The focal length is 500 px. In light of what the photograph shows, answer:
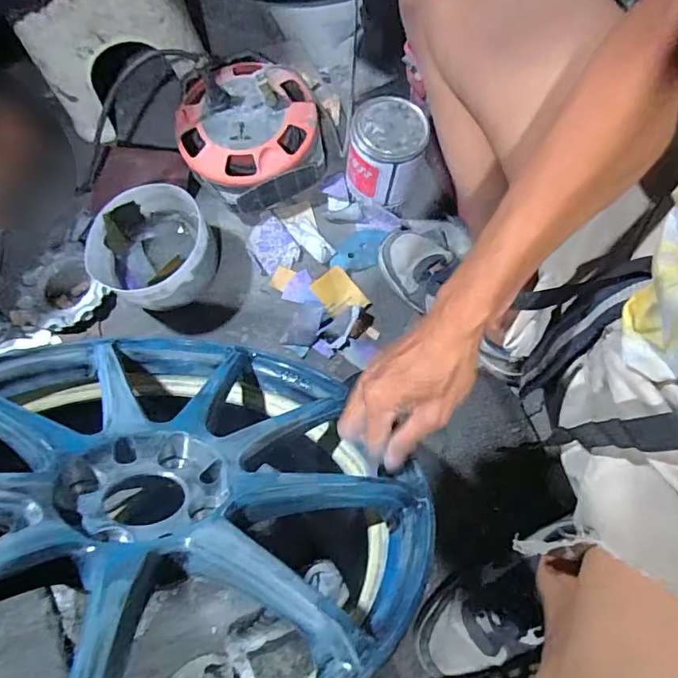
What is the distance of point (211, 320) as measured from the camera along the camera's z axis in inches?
28.41

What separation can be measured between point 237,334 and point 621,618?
1.793 feet

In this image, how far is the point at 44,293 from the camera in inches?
28.82

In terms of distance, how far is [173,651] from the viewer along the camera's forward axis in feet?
1.986

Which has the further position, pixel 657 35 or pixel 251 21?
pixel 251 21

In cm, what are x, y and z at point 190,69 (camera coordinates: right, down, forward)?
(-22.0, -39.9, 74.6)

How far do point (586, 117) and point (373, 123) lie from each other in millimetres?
391

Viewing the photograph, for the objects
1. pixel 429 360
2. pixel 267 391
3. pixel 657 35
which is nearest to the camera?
pixel 657 35

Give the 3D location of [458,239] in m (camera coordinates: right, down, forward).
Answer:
(0.180, -0.150, 0.744)

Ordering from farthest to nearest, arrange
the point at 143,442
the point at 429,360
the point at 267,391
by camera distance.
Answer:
the point at 267,391 > the point at 143,442 > the point at 429,360

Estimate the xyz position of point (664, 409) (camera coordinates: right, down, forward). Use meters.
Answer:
(0.211, 0.046, 0.316)

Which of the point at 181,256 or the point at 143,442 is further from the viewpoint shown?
the point at 181,256

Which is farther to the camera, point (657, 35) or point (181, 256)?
point (181, 256)

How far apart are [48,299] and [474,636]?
707mm

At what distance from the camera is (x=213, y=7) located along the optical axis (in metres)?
0.858

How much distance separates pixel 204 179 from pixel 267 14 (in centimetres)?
36.0

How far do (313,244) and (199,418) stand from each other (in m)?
0.351

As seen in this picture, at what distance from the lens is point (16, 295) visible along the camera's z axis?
733 millimetres

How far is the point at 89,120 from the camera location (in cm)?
76.9

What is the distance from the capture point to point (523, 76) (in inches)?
15.08

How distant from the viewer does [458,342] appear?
365 mm

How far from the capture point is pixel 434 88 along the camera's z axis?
439 millimetres

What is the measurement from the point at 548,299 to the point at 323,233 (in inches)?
15.45
